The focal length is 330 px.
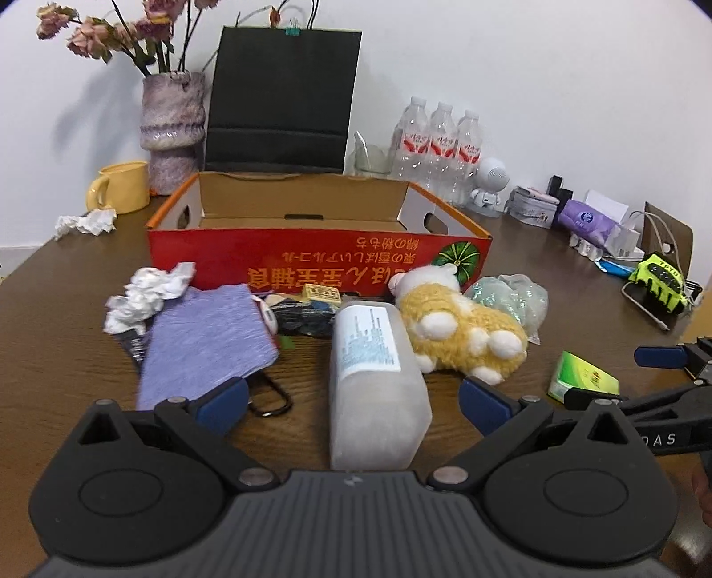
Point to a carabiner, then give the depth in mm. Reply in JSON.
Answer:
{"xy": [271, 400], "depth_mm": 202}

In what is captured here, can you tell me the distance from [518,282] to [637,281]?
0.415 meters

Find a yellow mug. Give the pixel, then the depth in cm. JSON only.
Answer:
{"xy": [119, 187], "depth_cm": 42.1}

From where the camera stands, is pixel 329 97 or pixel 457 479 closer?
pixel 457 479

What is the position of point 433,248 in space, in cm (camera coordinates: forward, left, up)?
(31.3, -7.6, 4.7)

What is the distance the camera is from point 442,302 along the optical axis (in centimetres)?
22.3

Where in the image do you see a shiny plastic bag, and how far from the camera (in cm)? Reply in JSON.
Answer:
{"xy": [511, 298], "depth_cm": 26.8}

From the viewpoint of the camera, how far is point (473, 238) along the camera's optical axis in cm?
31.9

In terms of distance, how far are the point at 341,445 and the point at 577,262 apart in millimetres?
611

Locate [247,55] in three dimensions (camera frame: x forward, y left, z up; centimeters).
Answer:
(43.8, 18.5, 41.7)

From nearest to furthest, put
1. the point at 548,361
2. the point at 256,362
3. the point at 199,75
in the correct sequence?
the point at 256,362
the point at 548,361
the point at 199,75

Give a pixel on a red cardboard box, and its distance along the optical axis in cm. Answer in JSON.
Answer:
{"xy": [311, 262], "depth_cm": 28.7}

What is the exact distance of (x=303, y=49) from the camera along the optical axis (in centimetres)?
44.9

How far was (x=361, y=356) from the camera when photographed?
15.5cm

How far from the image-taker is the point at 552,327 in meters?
0.329

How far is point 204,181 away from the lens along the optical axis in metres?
0.417

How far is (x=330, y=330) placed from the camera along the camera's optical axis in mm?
254

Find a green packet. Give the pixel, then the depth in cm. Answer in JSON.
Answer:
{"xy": [583, 378], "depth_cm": 22.7}

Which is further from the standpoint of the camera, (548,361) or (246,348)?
(548,361)

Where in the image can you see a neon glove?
[658,279]

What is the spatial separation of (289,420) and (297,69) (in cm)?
54.5

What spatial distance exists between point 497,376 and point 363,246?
0.156 metres

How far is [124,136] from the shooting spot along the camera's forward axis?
544mm
